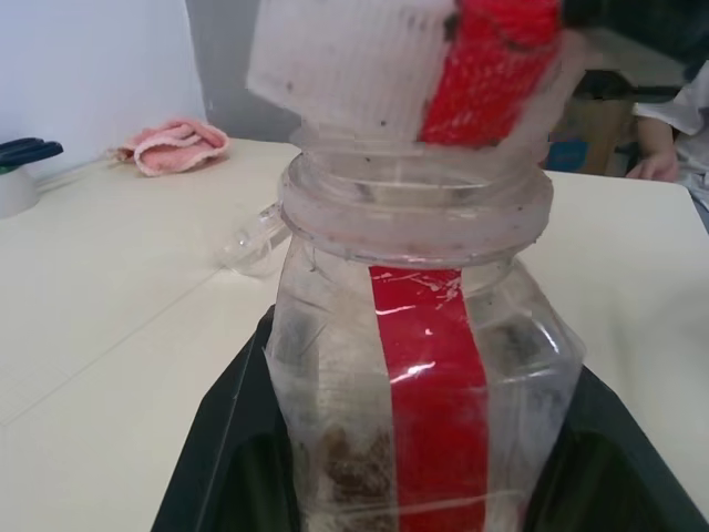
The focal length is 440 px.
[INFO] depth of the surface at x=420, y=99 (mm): 67
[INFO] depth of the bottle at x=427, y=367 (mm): 59
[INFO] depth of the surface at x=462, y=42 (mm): 63
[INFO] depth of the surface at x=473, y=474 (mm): 60
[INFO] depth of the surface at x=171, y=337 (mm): 303
